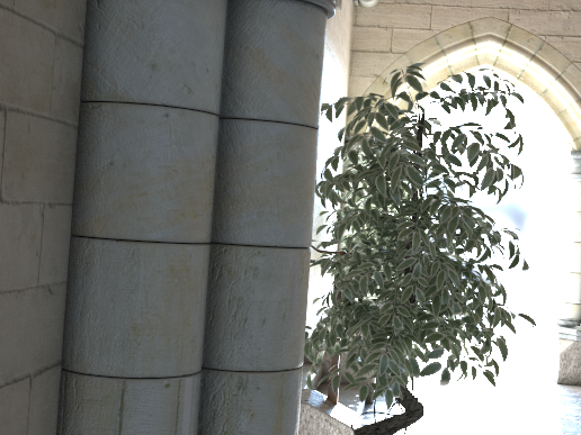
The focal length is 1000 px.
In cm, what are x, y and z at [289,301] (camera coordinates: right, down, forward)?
(0, 16, 188)

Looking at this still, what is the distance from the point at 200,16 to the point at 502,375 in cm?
622

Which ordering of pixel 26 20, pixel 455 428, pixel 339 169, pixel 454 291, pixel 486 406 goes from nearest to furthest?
pixel 26 20 → pixel 454 291 → pixel 455 428 → pixel 486 406 → pixel 339 169

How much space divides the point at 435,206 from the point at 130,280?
144cm

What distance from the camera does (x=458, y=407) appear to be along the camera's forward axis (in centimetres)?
609

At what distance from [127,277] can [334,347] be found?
1679mm

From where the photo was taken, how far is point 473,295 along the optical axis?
3148 millimetres

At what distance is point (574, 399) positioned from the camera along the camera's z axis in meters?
6.63

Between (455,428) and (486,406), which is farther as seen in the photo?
(486,406)

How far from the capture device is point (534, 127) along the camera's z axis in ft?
30.0

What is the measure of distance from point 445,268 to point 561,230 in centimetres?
654

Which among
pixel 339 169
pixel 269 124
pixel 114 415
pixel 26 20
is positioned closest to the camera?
pixel 26 20

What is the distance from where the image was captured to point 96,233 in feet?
5.60

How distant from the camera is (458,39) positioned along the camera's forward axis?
7.39 meters

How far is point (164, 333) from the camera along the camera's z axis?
1716 mm

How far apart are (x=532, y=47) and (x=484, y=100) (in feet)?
14.9

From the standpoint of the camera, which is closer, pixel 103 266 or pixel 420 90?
pixel 103 266

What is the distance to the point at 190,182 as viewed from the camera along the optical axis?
174 cm

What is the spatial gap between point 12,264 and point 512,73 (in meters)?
6.44

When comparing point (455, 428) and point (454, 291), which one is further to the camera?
point (455, 428)

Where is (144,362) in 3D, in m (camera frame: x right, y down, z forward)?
(-0.25, 0.25, 1.70)

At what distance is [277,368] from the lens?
1866 mm

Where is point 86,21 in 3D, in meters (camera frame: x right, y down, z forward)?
(-0.35, -0.34, 1.74)
